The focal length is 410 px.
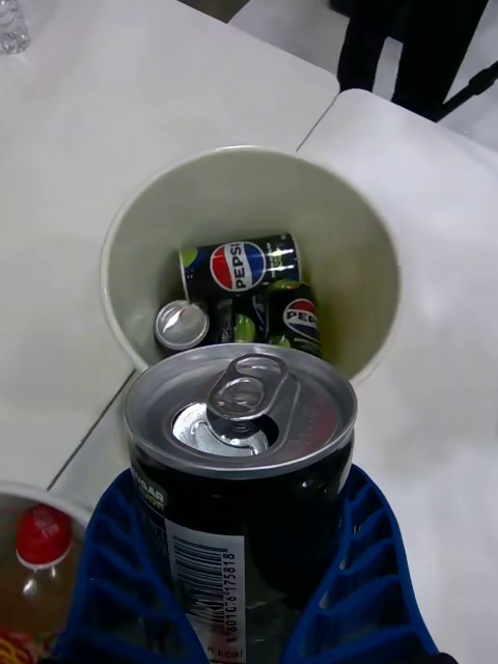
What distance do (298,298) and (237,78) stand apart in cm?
48.0

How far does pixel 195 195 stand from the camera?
0.334 meters

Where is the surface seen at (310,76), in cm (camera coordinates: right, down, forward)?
(10.4, -42.5, 66.6)

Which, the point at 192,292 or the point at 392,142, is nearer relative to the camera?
the point at 192,292

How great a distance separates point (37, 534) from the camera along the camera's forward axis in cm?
25.2

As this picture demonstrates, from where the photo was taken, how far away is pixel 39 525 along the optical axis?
0.253 metres

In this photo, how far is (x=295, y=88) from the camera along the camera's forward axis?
65.3cm

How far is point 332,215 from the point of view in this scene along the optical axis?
1.104ft

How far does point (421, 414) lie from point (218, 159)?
0.362m

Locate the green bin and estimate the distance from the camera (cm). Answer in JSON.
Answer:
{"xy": [348, 223], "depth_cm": 32.8}

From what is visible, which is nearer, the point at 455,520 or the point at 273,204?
the point at 273,204

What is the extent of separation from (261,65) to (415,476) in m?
0.660

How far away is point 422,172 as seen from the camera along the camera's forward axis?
1.993 ft

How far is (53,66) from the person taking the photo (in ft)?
2.087

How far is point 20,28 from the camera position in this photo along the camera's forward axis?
63.0 centimetres

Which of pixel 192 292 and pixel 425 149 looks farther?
pixel 425 149

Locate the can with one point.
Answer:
(242, 457)

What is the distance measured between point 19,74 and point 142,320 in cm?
55.4

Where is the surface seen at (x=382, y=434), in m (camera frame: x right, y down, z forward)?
(0.154, 0.115, 0.466)
